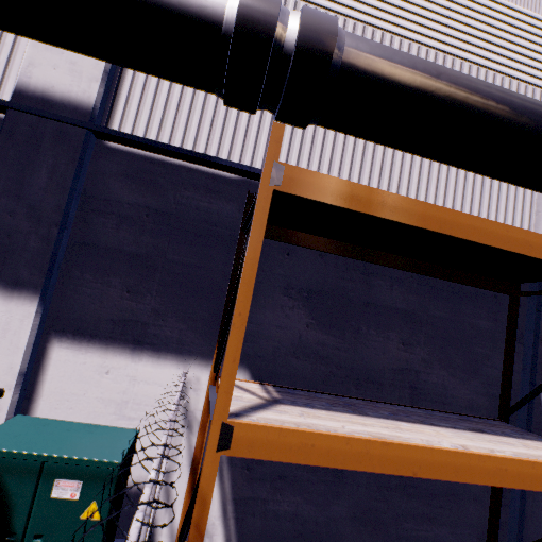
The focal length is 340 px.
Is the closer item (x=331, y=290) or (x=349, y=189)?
(x=349, y=189)

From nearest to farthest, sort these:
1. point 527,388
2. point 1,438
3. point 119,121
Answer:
point 1,438 < point 119,121 < point 527,388

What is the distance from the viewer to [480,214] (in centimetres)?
562

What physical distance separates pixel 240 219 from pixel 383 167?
243cm

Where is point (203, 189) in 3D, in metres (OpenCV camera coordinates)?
(-0.94, -1.14, 4.79)

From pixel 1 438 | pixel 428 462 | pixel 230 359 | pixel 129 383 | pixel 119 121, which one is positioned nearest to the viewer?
pixel 230 359

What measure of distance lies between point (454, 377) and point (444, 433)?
1782 mm

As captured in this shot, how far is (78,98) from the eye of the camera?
173 inches

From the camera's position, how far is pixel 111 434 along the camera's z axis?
3.69m

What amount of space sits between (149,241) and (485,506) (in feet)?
20.7

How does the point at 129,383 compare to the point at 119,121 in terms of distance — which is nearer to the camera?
the point at 129,383

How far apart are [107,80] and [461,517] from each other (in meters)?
7.98

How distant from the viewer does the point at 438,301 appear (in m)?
5.30

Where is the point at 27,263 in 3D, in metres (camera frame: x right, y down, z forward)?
(-2.90, -0.09, 4.09)

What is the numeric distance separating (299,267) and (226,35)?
2.87 metres

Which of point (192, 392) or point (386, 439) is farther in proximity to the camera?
point (192, 392)

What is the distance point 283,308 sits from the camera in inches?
190

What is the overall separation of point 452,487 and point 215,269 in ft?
15.7

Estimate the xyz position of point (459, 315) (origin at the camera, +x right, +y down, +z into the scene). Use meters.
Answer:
(2.99, 0.70, 5.34)

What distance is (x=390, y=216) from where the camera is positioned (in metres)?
3.14

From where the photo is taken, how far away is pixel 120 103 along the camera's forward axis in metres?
4.70

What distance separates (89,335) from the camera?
4.32 meters

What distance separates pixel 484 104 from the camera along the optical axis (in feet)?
12.8
